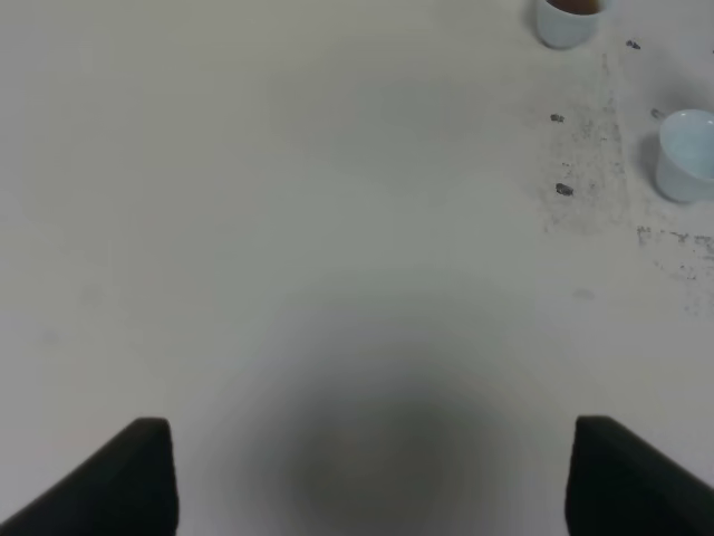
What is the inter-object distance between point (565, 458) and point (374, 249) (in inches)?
10.94

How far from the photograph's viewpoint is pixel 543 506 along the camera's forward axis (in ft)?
0.36

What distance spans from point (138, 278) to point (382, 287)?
127mm

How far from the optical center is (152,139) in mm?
405

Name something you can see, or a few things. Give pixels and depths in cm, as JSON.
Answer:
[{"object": "filled teacup", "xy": [566, 27], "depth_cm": 46.0}]

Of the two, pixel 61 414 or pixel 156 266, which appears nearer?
pixel 61 414

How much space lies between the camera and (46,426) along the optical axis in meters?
0.31

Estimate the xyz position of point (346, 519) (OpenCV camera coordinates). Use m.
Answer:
(-0.007, 0.108, 0.297)

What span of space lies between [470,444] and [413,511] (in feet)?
0.14

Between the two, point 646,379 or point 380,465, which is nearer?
point 380,465

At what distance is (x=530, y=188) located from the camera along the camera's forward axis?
409 millimetres

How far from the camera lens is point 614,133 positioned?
0.44m

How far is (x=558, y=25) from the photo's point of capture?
462 mm

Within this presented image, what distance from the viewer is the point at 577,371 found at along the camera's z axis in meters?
0.34

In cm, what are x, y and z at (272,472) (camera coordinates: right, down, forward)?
(-4.1, 9.0, 30.6)

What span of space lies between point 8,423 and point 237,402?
0.10 metres

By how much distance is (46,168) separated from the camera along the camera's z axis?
38.7 cm

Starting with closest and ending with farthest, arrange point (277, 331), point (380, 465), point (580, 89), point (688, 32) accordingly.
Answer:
point (380, 465) < point (277, 331) < point (580, 89) < point (688, 32)
